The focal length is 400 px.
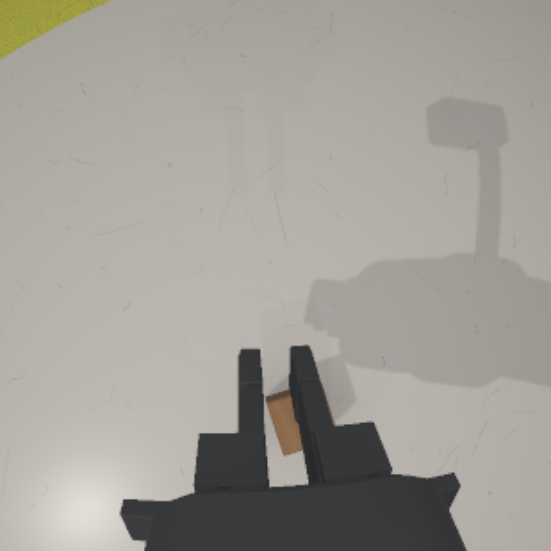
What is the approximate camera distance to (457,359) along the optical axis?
225 millimetres

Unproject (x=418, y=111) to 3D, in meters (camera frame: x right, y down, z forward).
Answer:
(0.104, -0.116, 0.257)

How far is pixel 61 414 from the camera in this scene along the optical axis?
20.7cm

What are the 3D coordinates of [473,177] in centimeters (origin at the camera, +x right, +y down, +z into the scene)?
(13.9, -6.6, 24.9)

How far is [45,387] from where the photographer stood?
0.209 m

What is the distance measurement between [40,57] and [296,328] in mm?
298

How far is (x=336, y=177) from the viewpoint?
9.58 inches

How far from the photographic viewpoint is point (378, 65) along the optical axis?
0.867 ft

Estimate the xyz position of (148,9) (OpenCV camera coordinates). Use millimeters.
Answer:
(-102, -222, 268)

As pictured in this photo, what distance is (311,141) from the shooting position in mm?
248

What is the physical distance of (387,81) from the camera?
0.261 metres

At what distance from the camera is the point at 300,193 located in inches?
9.45

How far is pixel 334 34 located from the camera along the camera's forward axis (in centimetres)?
26.8
